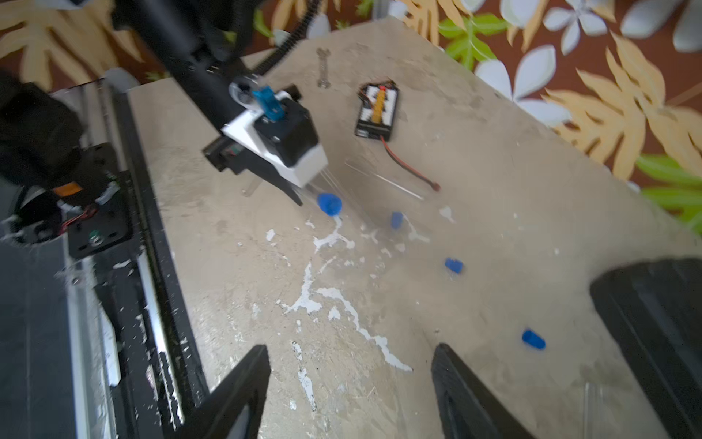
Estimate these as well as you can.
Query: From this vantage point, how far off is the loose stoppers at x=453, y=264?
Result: 0.336 m
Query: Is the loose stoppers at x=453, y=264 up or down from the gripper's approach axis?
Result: down
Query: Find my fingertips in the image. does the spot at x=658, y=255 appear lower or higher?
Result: higher
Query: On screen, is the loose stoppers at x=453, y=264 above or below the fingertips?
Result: above
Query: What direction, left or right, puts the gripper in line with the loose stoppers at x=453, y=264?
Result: right
